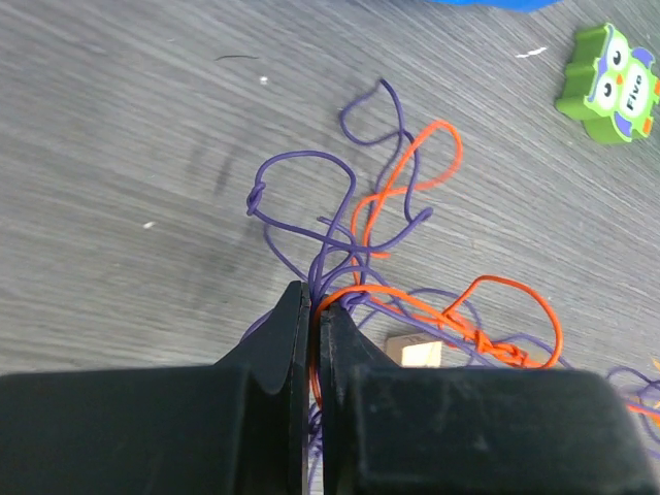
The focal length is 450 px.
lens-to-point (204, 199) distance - 6.8 inches
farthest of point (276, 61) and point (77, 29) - point (276, 61)
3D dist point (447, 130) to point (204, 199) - 5.0 inches
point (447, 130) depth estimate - 8.9 inches
